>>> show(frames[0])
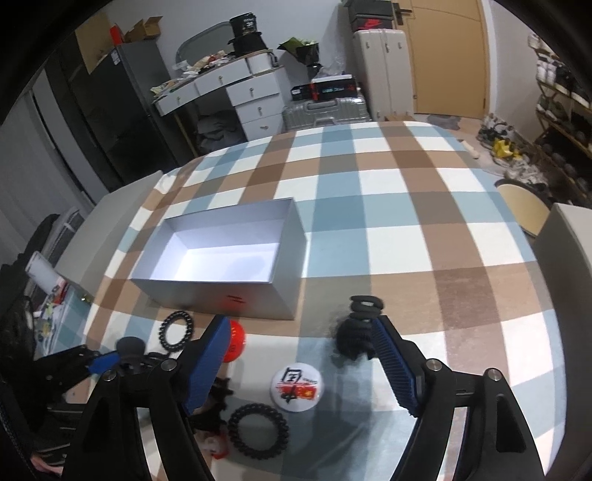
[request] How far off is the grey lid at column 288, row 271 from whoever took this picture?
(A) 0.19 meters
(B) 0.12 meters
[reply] A
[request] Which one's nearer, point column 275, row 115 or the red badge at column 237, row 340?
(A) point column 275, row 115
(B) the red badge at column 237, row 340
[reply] B
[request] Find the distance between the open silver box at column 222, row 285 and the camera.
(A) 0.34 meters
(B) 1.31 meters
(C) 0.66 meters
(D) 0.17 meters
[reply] D
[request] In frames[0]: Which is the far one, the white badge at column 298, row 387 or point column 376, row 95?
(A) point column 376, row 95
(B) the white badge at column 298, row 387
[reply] A
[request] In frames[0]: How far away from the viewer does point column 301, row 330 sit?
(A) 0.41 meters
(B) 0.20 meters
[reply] B
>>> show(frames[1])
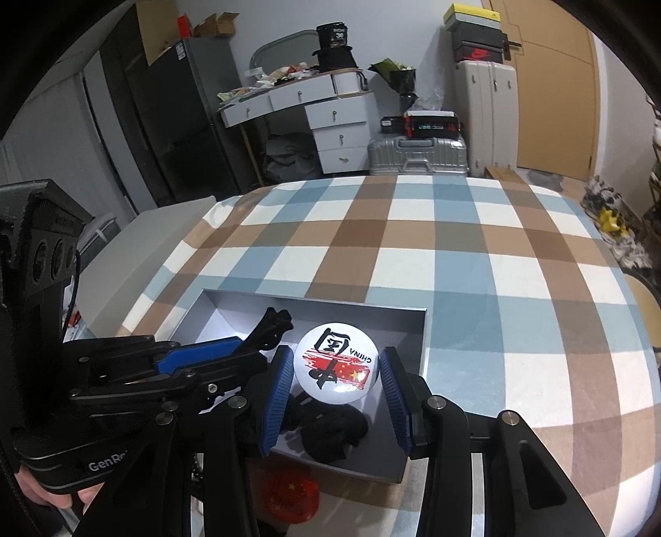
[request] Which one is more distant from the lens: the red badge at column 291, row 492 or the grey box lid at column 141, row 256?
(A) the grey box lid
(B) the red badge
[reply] A
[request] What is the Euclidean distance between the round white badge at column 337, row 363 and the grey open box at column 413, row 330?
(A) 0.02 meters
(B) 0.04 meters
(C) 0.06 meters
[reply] C
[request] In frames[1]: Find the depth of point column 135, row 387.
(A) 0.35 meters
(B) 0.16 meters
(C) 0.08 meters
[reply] C
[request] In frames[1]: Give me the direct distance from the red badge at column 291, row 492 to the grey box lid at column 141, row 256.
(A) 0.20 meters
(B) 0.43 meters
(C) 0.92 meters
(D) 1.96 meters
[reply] B
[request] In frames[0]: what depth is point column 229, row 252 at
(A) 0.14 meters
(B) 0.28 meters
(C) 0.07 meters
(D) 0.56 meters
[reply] B
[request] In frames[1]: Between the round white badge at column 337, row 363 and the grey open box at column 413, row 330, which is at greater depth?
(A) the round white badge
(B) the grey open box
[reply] B
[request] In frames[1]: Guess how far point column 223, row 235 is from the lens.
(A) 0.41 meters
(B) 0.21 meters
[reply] A
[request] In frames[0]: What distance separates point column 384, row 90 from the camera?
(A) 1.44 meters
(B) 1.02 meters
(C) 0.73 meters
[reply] B
